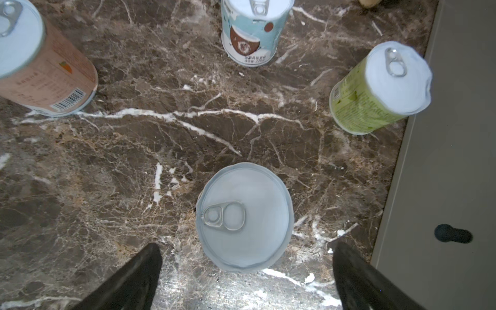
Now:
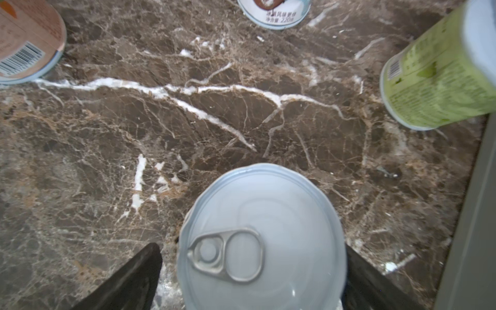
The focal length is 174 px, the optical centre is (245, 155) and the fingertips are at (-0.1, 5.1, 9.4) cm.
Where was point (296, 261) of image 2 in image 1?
[264, 217]
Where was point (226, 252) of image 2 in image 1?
[224, 215]
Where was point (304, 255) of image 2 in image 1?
[269, 214]
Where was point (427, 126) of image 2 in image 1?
[362, 131]
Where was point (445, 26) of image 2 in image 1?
[359, 68]
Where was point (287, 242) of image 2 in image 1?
[259, 207]
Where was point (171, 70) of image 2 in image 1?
[177, 100]
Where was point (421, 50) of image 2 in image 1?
[349, 82]
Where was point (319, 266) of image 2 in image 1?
[278, 220]
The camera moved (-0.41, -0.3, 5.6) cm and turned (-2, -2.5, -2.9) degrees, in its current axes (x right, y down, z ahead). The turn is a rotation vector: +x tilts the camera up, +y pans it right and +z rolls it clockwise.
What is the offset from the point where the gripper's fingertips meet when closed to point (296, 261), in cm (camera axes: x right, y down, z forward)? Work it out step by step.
In image 1: (264, 217)
Lens distortion: small
With the camera's turn undone = (264, 217) rotated by (2, 2.5, 2.9) degrees = (268, 212)
Shift in y = 212 - 261 = -49 px
Pixels from centre = 212 - 155 = 57 px
Depth = (focal length × move down - pixels from centre × move ahead) / shift = (174 × (-0.3) - 57 × 5.6) / (-49) = (-52.2 - 319.2) / (-49) = -371.4 / (-49) = 7.6 cm
Right of the camera ≈ 2.2 cm
Down from the camera ≈ 4.3 cm
Offset = (right, down, depth) - fingertips = (2.2, 4.3, 7.6) - (-0.1, 5.1, 9.4) = (2.3, -0.8, -1.8) cm
Between the fingers? maybe
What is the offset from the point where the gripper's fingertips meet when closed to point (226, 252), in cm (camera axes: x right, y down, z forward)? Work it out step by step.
In image 1: (224, 215)
Lens distortion: small
With the camera's turn undone = (224, 215) rotated by (2, 2.5, 2.9) degrees = (229, 207)
Shift in y = 207 - 252 = -45 px
Pixels from centre = 207 - 155 = 52 px
Depth = (focal length × move down - pixels from centre × move ahead) / shift = (174 × (-0.3) - 52 × 5.6) / (-45) = (-52.2 - 291.2) / (-45) = -343.4 / (-45) = 7.6 cm
Right of the camera ≈ -0.8 cm
Down from the camera ≈ 4.0 cm
Offset = (right, down, depth) - fingertips = (-0.8, 4.0, 7.6) - (-0.1, 5.1, 9.4) = (-0.7, -1.1, -1.8) cm
Between the fingers? maybe
